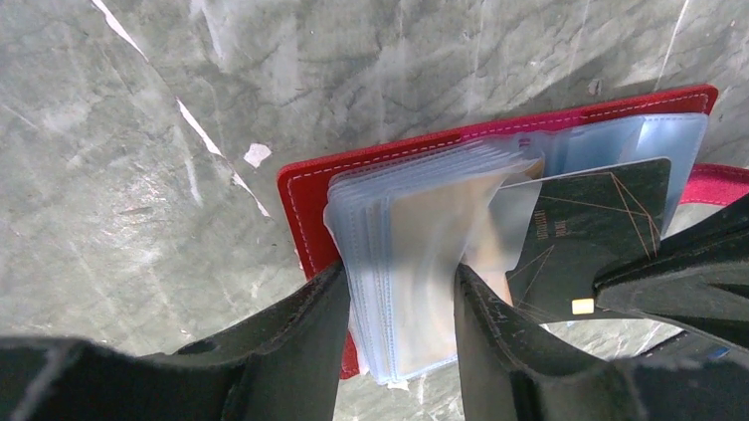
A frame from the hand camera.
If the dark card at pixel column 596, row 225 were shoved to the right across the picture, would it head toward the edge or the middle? the edge
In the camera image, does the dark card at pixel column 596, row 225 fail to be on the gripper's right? no
